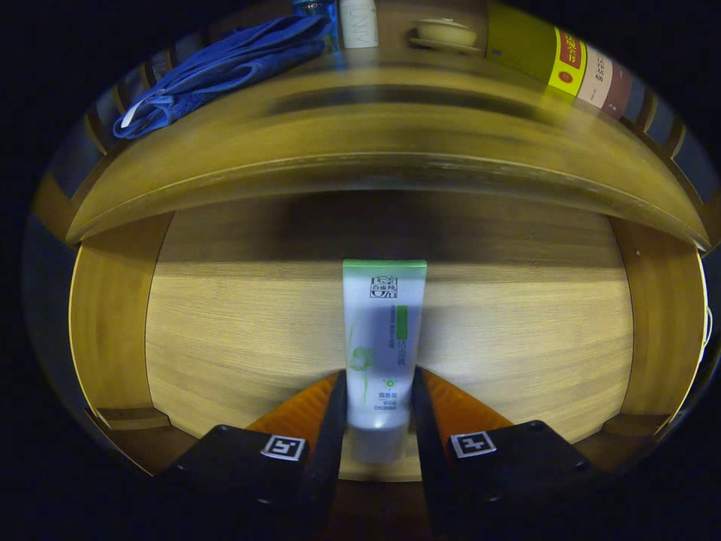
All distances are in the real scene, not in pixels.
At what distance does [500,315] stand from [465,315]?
28 millimetres

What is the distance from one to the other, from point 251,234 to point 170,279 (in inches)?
4.43

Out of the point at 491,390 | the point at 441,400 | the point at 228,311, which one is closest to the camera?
the point at 441,400

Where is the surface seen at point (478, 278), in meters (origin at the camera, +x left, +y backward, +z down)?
(-0.081, -0.156, 0.006)

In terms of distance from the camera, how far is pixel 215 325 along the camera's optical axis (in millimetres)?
178

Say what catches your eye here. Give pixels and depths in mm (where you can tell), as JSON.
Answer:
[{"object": "open drawer", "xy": [230, 345], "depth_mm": 172}, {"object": "crumpled blue cloth", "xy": [224, 72]}, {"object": "wooden countertop", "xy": [373, 128]}, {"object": "tube", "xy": [381, 338]}, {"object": "small dish", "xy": [447, 34]}]

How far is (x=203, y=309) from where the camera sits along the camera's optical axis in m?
0.182

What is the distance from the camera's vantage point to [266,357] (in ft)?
0.545

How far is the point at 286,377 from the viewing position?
16.1 centimetres

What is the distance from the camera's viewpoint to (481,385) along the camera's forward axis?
14.3cm

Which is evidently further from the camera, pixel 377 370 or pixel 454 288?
pixel 454 288

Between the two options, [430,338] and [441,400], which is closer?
[441,400]

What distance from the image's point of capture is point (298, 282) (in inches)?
6.81

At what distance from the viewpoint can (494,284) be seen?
0.154 meters

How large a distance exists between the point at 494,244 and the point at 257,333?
0.191 m

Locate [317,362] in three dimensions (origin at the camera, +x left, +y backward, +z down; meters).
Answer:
(0.032, -0.161, 0.074)

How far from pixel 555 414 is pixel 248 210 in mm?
335

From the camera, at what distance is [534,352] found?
14.2cm
